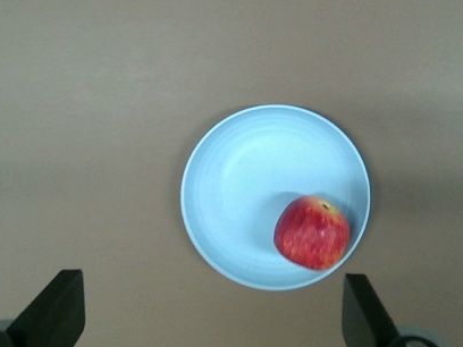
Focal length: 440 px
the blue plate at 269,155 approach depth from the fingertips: 32 cm
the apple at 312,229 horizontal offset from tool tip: right by 8 cm
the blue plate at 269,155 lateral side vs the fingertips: right
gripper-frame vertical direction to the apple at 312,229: down
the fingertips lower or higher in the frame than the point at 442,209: lower
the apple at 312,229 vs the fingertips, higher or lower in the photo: higher
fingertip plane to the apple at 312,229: 27 cm
